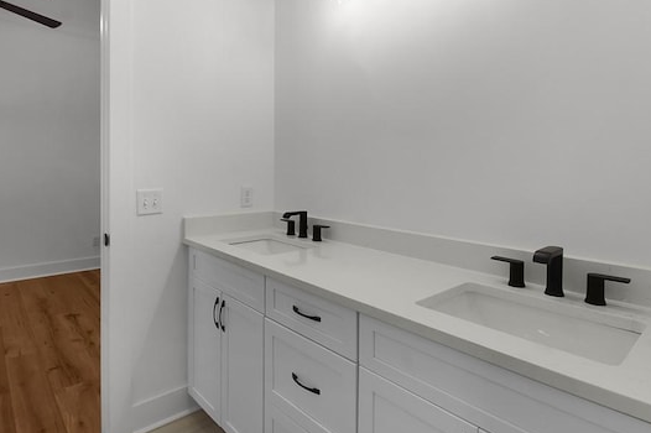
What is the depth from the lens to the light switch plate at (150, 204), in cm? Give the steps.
Opposite edges: (149, 189), (149, 215)
True size across the view ≈ 12.0 cm
Size in pixels = 215 - 189 = 26 px
Focal length ≈ 380 px
Distance = focal length * true size / size in pixels = 380 * 12.0 / 26 = 175.4 cm
